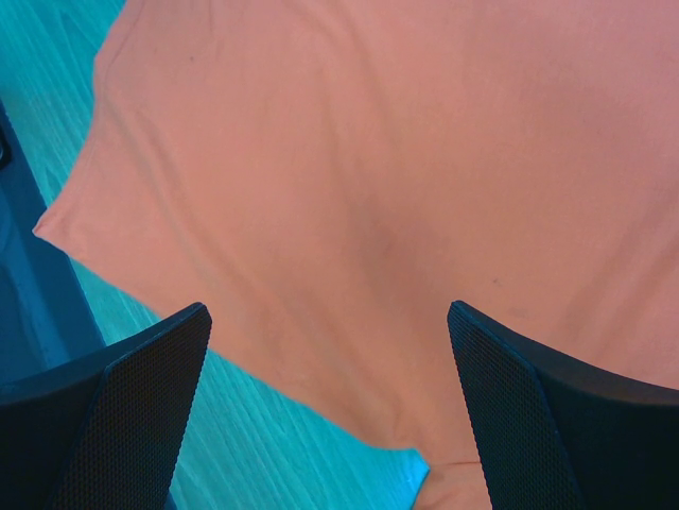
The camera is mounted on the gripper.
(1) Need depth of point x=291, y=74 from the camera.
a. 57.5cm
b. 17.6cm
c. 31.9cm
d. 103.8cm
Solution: c
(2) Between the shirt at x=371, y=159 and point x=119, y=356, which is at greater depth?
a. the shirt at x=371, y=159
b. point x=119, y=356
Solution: a
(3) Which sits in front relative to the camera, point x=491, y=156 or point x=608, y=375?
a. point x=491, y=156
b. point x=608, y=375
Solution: b
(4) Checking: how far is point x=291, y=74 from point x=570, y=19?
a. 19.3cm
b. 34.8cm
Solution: a
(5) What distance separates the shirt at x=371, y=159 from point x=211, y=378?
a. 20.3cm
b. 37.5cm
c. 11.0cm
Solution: a
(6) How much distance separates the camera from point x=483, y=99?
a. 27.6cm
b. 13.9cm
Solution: a
